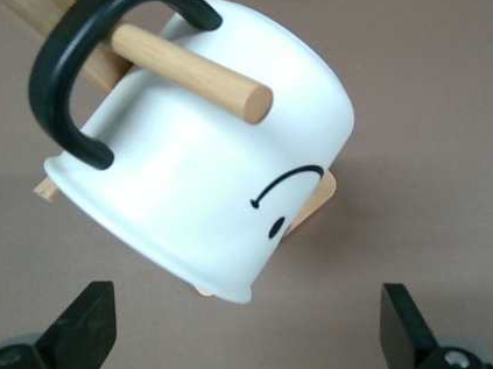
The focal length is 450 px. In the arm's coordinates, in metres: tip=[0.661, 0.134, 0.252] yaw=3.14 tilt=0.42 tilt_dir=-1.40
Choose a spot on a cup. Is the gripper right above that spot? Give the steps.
Cup: at (201, 187)
Going straight down, the gripper lands at: (251, 307)
Offset right in the picture ≈ -0.010 m
Offset up in the picture ≈ 0.038 m
Picture right, in the arm's axes = (cos(yaw), sin(yaw)) = (cos(3.14), sin(3.14)) = (-1.000, 0.002)
Picture up, in the arm's axes = (-sin(yaw), cos(yaw)) = (-0.002, -1.000)
Move = offset right * picture right + offset up * picture up = -0.010 * (-1.000, 0.002) + 0.038 * (-0.002, -1.000) = (0.010, -0.038) m
Target = tip + move = (0.661, 0.134) + (0.010, -0.038) = (0.671, 0.096) m
Length of the move = sqrt(0.010^2 + (-0.038)^2) = 0.039 m
Lined up (within 0.02 m)? 0.039 >= 0.02, so no
